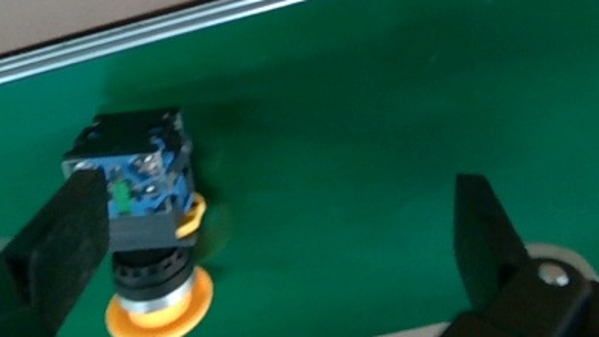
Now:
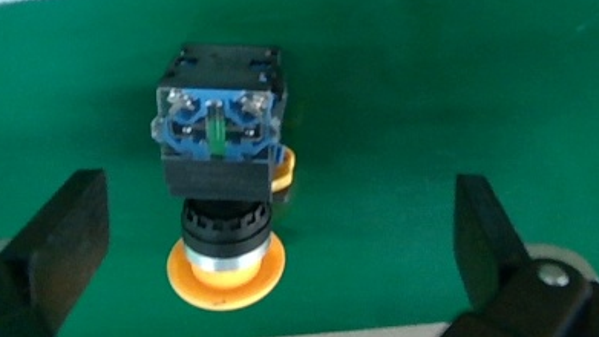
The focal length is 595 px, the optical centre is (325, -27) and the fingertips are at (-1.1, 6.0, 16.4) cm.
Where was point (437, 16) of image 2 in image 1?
[394, 42]
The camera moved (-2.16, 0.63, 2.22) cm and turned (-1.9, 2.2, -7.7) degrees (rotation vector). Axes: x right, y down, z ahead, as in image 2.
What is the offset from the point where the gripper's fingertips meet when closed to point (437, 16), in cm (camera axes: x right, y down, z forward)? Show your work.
Same point in image 1: (394, 42)
Lens distortion: small
Corrected for the turn = (394, 42) rotated by (1.9, -2.2, 7.7) degrees = (362, 29)
Parallax in x = 362 - 437 = -75 px
Pixels from centre = 362 - 325 = 37 px
Depth = (focal length * move right - pixels from centre * move ahead) / parallax = (595 * (-2.16) - 37 * 2.22) / (-75) = (-1285.2 - 82.14) / (-75) = -1367.34 / (-75) = 18.2 cm
Right of the camera = (x - centre x) * depth / focal length = (437 - 325) * 18.2 / 595 = 3.4 cm
Down from the camera = (y - centre y) * depth / focal length = (16 - (-27)) * 18.2 / 595 = 1.3 cm
From the fingertips = (right, down, depth) - fingertips = (3.4, 1.3, 18.2) - (-1.1, 6.0, 16.4) = (4.5, -4.7, 1.8) cm
Is that point where the fingertips would close? no
